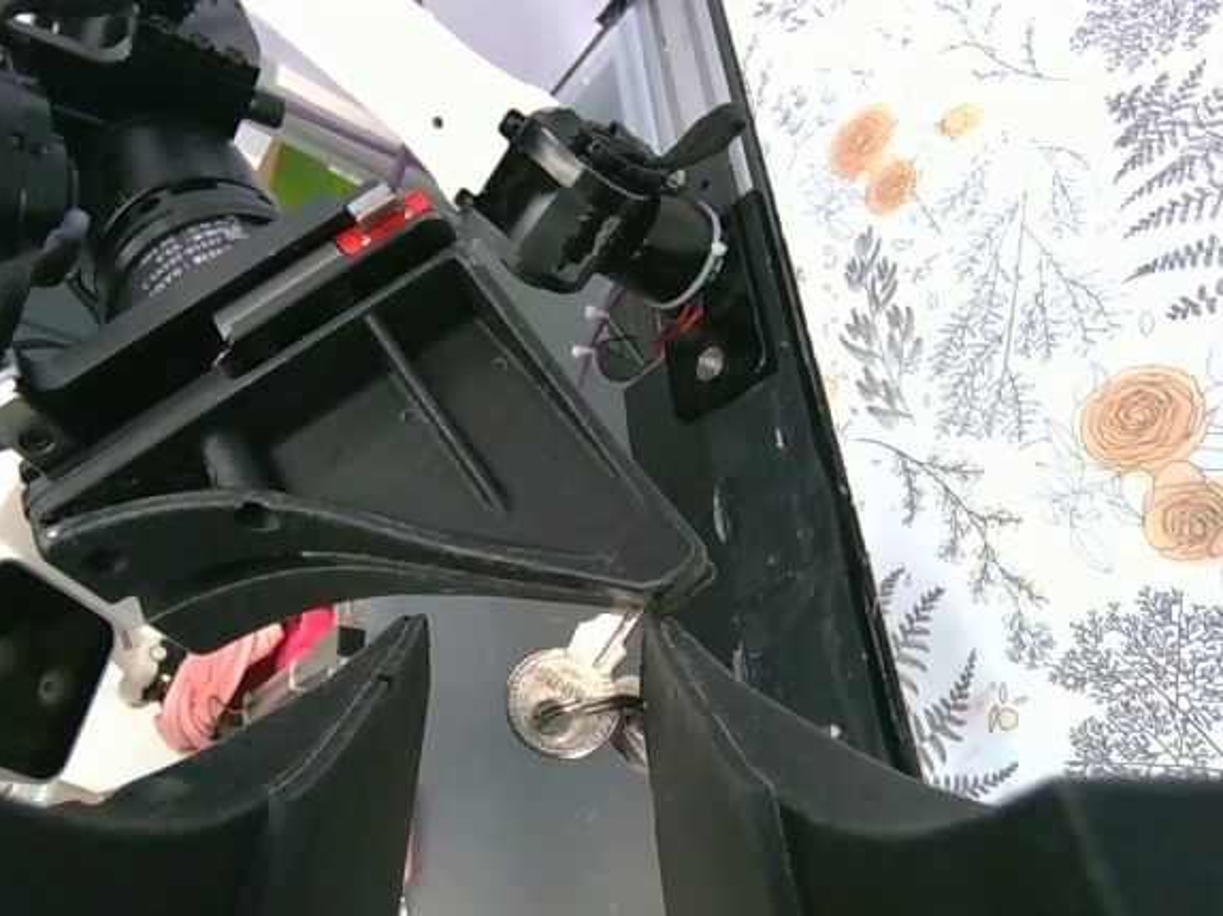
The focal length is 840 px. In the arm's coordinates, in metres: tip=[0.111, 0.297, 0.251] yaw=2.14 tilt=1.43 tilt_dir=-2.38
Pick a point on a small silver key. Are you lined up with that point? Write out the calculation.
Small silver key: pixel (552, 682)
Going straight down, the gripper lands at: (1104, 768)
Gap right in the picture ≈ 0.005 m (measured parallel to the ground, though from here the point appears left of the landing spot)
Gap up in the picture ≈ -0.010 m (measured parallel to the ground, though from here the point appears above the landing spot)
Picture right, in the arm's axes = (cos(yaw), sin(yaw)) = (cos(2.14), sin(2.14)) = (-0.539, 0.842)
Picture up, in the arm's axes = (-sin(yaw), cos(yaw)) = (-0.842, -0.539)
Move = gap right × picture right + gap up × picture up = 0.005 × (-0.539, 0.842) + (-0.010) × (-0.842, -0.539) = (0.006, 0.010) m
Goal = tip + move = (0.111, 0.297) + (0.006, 0.010) = (0.117, 0.307) m
Distance to move = √(0.006² + 0.010²) = 0.012 m
Lined up (within 0.02 m)? 0.012 < 0.02, so yes
